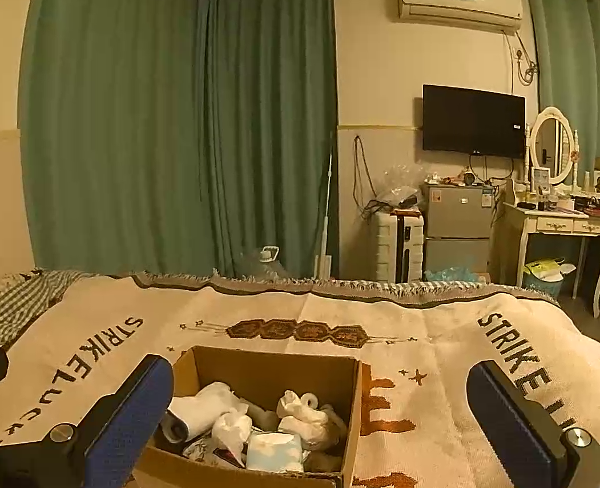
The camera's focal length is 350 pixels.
Query: is the blanket seen at (437, 472) more distant from the lens than the spot at pixel (560, 243)
Write 1 for yes and 0 for no.
Result: 0
Query: how far is the spot at pixel (103, 180) from the blanket seen at (437, 472) in real life
Report lengths in metres. Reply in plain English.
Result: The vector from the blanket seen at (437, 472) to the spot at pixel (103, 180) has a length of 1.534 m.
Query: Judging from the image, how far is the spot at pixel (560, 243) from the spot at pixel (165, 432)? Report lengths in metres. Reply in plain English.
Result: The direct distance between the spot at pixel (560, 243) and the spot at pixel (165, 432) works out to 2.476 m.
Query: How far is the spot at pixel (297, 47) to the spot at pixel (495, 308)? Report lengths in metres. Reply in plain English.
Result: distance from the spot at pixel (297, 47) to the spot at pixel (495, 308) is roughly 2.181 m
Query: Check which of the spot at pixel (166, 349) and the spot at pixel (165, 432) is farther from the camera. Reply in plain English.
Result: Of the pair the spot at pixel (166, 349) and the spot at pixel (165, 432), the one farther out is the spot at pixel (166, 349).
Query: what is distance of the spot at pixel (103, 180) to the camera
Report lengths in metres. Reply in plain English.
Result: The spot at pixel (103, 180) has a depth from the camera of 1.339 m.
Query: depth of the spot at pixel (495, 308)
Report lengths in metres. Reply in plain English.
Result: Measured from the camera, the spot at pixel (495, 308) is 0.577 m away.
